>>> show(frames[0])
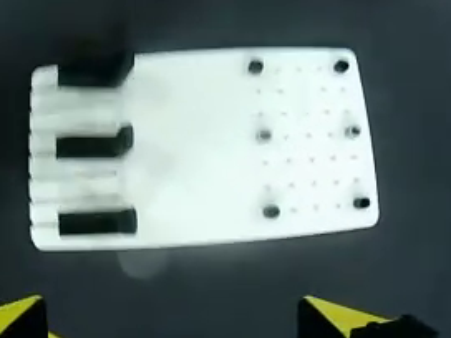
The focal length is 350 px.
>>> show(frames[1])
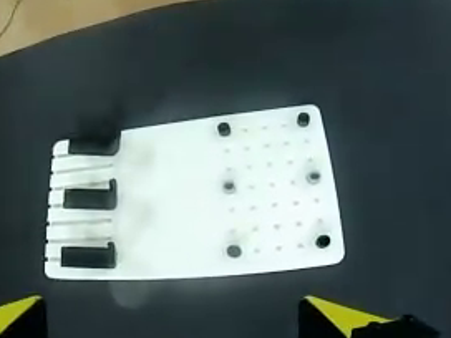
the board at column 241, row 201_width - 6.2 in.
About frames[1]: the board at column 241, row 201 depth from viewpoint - 12.7 in.
